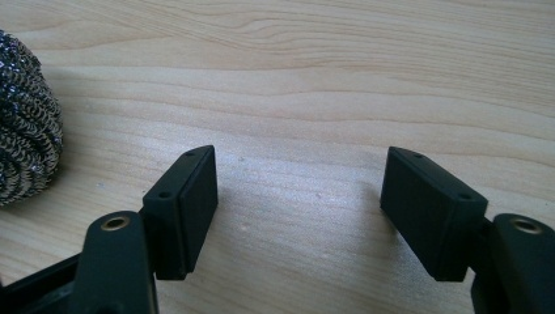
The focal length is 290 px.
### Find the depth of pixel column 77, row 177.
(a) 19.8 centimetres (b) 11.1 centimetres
b

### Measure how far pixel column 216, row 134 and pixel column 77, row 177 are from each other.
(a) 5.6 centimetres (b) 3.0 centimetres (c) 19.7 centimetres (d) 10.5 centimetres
a

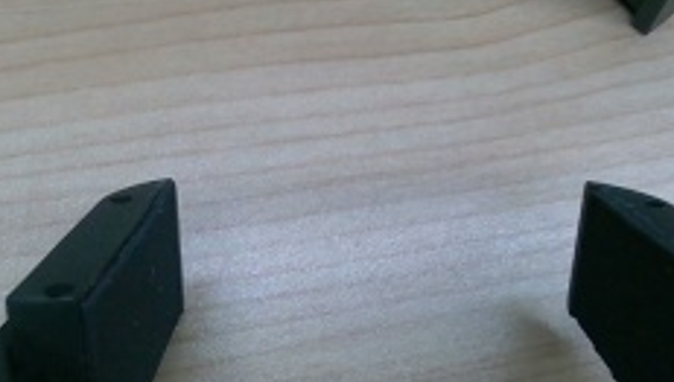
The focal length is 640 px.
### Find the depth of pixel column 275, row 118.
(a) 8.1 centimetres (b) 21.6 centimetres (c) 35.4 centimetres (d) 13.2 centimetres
d

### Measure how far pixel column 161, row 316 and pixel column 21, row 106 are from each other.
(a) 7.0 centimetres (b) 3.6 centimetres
a

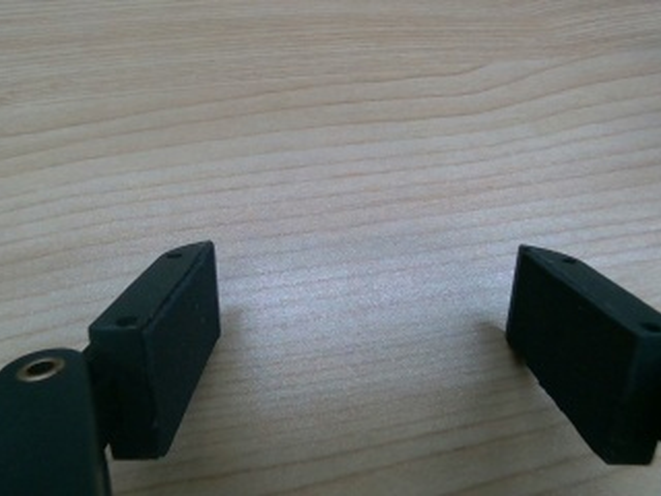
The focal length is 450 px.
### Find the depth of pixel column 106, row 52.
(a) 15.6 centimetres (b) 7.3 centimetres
a

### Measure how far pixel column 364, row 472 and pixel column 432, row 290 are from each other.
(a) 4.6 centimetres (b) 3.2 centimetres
a

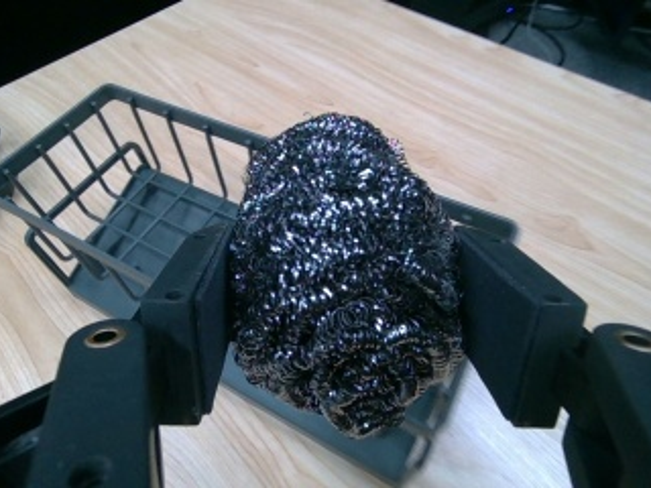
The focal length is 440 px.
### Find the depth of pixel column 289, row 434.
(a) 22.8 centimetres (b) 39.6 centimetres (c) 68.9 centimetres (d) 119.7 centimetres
a

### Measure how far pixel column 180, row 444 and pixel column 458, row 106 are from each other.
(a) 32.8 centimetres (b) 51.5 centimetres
a

